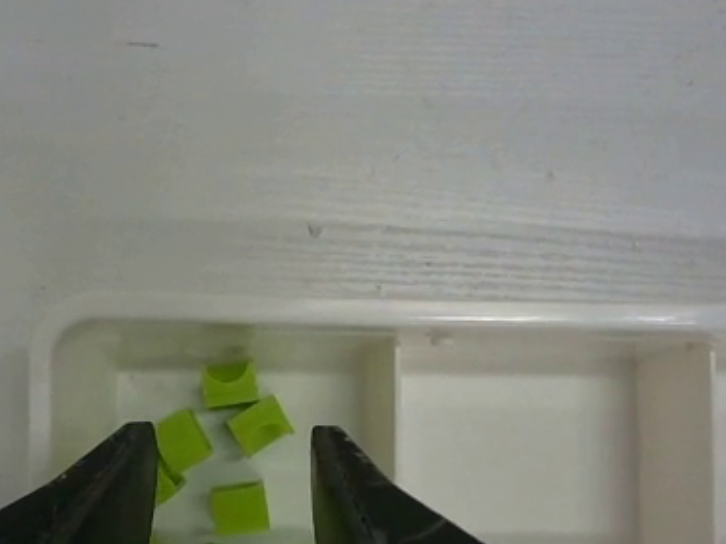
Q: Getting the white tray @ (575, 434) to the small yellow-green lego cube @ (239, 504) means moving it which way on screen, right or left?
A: left
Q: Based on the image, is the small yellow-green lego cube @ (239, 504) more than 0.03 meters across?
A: nope
